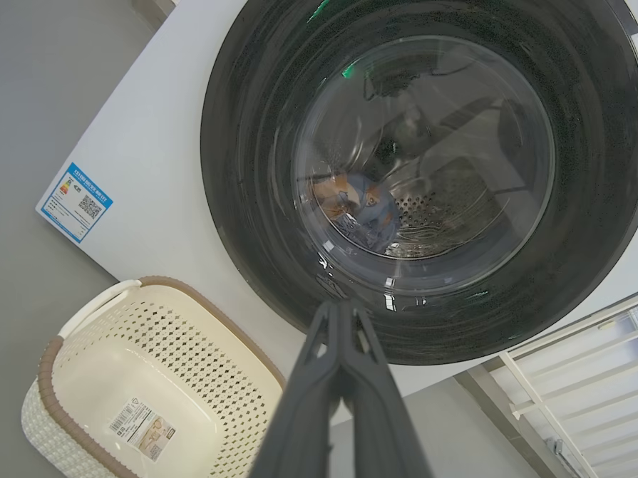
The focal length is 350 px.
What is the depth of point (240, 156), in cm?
37.0
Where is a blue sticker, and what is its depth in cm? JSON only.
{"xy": [77, 204], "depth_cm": 45.8}
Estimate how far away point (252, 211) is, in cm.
39.6
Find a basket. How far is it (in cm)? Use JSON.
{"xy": [156, 389], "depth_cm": 48.8}
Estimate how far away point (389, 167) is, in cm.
46.3
